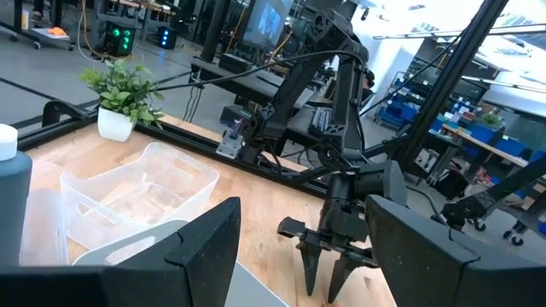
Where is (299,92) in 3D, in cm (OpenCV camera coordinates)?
(5.4, -14.2, 61.4)

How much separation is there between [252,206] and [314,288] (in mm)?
207

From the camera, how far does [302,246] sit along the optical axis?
0.434 metres

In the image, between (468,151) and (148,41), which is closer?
(468,151)

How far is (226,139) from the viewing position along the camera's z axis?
0.795 meters

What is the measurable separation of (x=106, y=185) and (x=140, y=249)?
18.4cm

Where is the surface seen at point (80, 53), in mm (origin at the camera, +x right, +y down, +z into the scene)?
(-2658, -1411, 3733)

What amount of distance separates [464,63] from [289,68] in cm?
39.2

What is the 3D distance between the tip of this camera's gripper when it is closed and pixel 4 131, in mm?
262

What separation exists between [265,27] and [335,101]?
2.416 ft

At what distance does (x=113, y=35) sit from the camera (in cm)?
403.0

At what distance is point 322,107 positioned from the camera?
4.217ft

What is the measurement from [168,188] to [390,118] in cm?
514.2

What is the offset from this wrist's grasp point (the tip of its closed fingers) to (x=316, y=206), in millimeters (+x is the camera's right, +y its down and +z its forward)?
(91, 106, 576)

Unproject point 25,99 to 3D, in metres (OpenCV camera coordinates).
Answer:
(-2.051, -0.470, 2.243)

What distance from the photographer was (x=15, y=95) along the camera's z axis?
223.7 centimetres

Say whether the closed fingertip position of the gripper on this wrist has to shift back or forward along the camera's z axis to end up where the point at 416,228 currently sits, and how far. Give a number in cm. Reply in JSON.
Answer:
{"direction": "back", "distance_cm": 3.4}

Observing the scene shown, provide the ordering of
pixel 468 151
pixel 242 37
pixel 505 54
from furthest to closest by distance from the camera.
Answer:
pixel 505 54
pixel 468 151
pixel 242 37

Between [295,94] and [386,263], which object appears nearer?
[386,263]

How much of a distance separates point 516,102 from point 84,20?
6503mm

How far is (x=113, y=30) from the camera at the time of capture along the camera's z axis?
400.5 cm

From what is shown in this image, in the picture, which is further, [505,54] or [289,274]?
[505,54]

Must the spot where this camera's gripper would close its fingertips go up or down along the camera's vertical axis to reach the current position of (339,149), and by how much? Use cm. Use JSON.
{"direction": "up", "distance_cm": 3.1}

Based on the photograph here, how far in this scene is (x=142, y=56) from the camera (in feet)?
15.177

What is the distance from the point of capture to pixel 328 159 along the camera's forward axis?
0.481 m

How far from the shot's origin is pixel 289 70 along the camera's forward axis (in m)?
0.599

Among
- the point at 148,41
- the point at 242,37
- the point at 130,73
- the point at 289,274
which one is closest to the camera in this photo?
the point at 289,274
